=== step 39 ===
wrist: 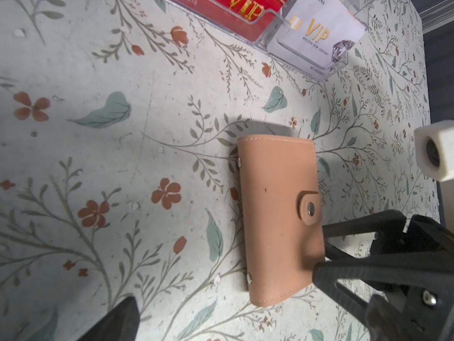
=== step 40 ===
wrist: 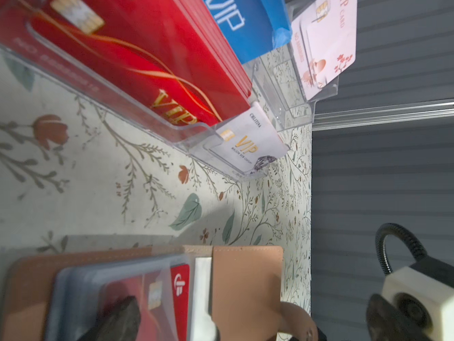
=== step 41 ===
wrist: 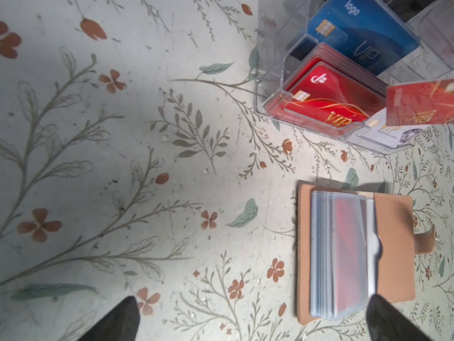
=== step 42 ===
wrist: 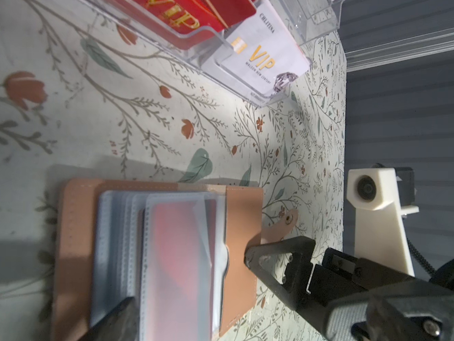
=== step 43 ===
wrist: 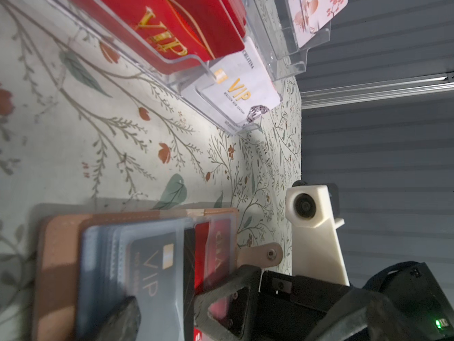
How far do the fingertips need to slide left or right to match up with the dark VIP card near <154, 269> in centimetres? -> left by 4.7
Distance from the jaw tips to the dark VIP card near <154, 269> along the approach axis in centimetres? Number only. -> 2.3
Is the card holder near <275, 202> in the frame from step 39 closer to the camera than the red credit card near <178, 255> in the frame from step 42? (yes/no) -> no
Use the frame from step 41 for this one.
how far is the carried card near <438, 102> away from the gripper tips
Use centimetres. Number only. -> 12.6
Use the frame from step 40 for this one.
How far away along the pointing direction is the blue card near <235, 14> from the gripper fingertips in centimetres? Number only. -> 6.8
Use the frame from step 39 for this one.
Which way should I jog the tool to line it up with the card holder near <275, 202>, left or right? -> right
